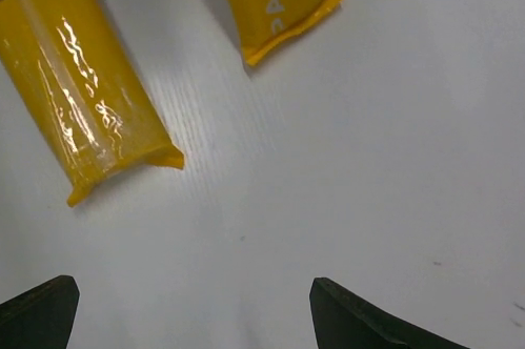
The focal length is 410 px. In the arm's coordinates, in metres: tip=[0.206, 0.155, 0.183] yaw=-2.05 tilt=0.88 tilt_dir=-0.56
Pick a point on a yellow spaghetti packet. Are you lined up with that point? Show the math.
Yellow spaghetti packet: pixel (53, 37)
Where the gripper would land if lowered vertically: (181, 260)
Gap right in the image ≈ -0.090 m
Gap up in the image ≈ 0.156 m
Image right, in the arm's axes = (cos(yaw), sin(yaw)) = (cos(-2.05), sin(-2.05)) = (-0.461, -0.887)
Image up, in the arm's axes = (-sin(yaw), cos(yaw)) = (0.887, -0.461)
Move = gap right × image right + gap up × image up = -0.090 × (-0.461, -0.887) + 0.156 × (0.887, -0.461) = (0.180, 0.008) m
Goal = tip + move = (0.206, 0.155) + (0.180, 0.008) = (0.386, 0.163) m
Length of the move = √(0.180² + 0.008²) = 0.180 m
Lined up (within 0.02 m)? 0.180 ≥ 0.02, so no
